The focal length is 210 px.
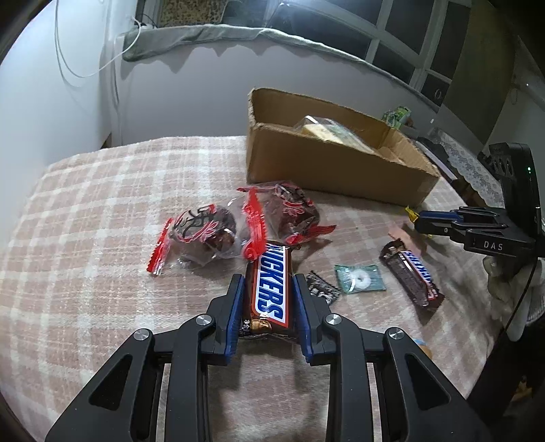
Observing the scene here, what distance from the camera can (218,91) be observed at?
0.55m

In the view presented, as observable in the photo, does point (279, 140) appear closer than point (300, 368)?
No

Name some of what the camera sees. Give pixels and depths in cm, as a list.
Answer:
- green mint sachet (359,279): 15.5 cm
- plaid cloth (102,204): 15.7 cm
- open cardboard box (327,170): 19.8 cm
- small dark wrapper (322,287): 14.6 cm

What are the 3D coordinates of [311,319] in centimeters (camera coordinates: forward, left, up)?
(8.1, -1.8, -3.9)

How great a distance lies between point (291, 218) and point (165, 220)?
0.10 metres

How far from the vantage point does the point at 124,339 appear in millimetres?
93

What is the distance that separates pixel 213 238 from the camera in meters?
0.13

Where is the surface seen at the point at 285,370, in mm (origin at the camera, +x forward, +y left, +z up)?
(104, -10, -87)

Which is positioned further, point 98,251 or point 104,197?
point 104,197

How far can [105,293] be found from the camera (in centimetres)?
10.8

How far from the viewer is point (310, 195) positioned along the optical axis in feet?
0.72

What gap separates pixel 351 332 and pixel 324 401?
2.77 inches

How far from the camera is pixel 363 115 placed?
30.4 cm

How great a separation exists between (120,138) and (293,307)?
2.452 ft

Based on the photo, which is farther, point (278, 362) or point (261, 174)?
point (261, 174)

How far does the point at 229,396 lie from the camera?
0.287ft

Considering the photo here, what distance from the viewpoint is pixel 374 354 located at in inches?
2.48

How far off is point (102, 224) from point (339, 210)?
9.19 inches
